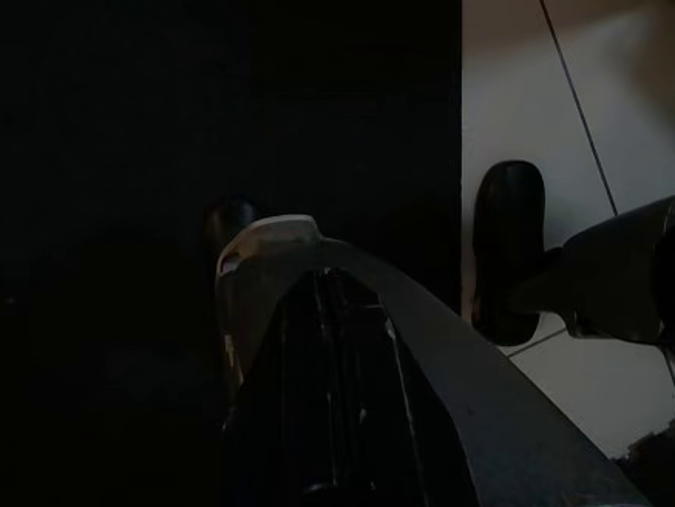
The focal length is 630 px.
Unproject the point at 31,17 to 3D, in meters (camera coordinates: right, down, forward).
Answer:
(-0.274, -0.211, 0.525)

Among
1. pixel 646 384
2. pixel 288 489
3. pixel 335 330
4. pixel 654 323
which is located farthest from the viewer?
pixel 646 384

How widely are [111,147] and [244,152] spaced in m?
0.124

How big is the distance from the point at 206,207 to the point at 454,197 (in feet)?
0.857

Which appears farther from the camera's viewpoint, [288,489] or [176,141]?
[176,141]

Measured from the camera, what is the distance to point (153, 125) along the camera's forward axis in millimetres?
565

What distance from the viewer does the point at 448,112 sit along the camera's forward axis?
653mm

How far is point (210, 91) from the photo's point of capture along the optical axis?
575mm

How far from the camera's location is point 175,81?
1.853ft

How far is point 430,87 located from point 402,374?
0.598 metres

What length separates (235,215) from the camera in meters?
0.529

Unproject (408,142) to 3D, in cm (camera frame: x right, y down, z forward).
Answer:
(7.2, -11.5, 64.5)

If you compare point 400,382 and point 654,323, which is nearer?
point 400,382

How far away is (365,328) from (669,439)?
2.561ft

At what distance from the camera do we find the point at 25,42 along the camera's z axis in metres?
0.527

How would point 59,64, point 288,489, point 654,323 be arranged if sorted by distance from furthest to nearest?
point 59,64, point 654,323, point 288,489

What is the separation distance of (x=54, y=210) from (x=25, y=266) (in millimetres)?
57

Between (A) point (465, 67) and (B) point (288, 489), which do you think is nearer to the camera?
(B) point (288, 489)

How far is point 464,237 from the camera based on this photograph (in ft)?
2.211

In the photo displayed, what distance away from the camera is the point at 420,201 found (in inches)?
25.88

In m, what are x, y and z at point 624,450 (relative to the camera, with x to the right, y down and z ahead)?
(0.321, 0.220, 0.748)

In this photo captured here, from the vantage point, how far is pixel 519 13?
2.158ft

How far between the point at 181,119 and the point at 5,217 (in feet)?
0.597
